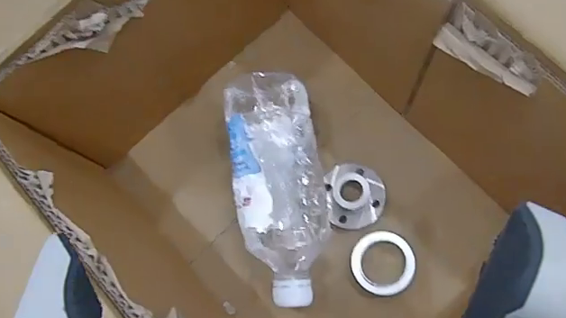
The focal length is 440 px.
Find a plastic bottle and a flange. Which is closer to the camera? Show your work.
Plastic bottle: pixel (278, 186), depth ≈ 32.4 cm
Flange: pixel (353, 195), depth ≈ 36.4 cm
Compare the depths: 32.4 < 36.4
Answer: plastic bottle
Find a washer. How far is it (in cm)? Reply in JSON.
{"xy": [383, 264], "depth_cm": 35.5}
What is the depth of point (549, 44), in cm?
20.7
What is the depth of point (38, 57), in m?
0.243
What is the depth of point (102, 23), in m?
0.260
